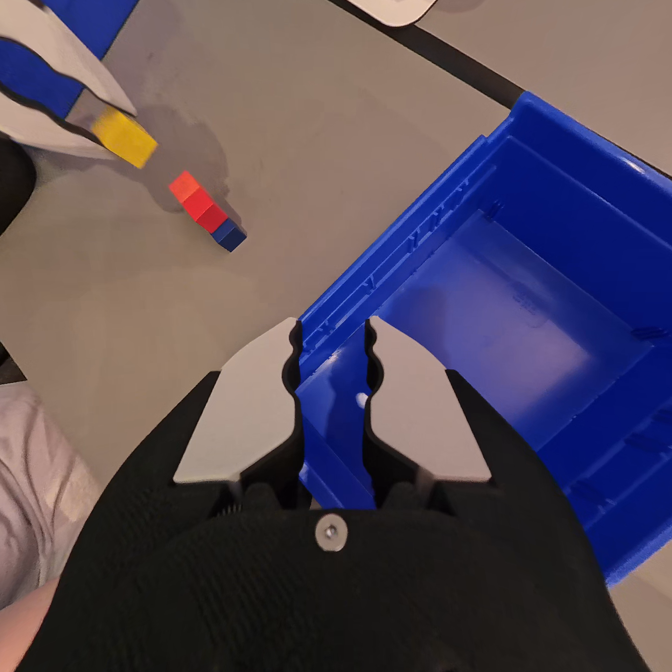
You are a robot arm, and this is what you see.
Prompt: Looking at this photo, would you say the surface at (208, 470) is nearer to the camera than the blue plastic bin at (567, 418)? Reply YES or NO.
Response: YES.

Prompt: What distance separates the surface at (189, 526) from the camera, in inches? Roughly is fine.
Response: Approximately 2 in.

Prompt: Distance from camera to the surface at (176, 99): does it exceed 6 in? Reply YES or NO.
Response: YES.

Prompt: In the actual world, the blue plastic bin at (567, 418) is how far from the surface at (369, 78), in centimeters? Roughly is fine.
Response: Just about 39 cm.

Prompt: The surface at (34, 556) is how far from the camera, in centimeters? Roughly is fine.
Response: 33 cm.

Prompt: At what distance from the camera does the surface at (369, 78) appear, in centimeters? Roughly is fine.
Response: It's 30 cm away.

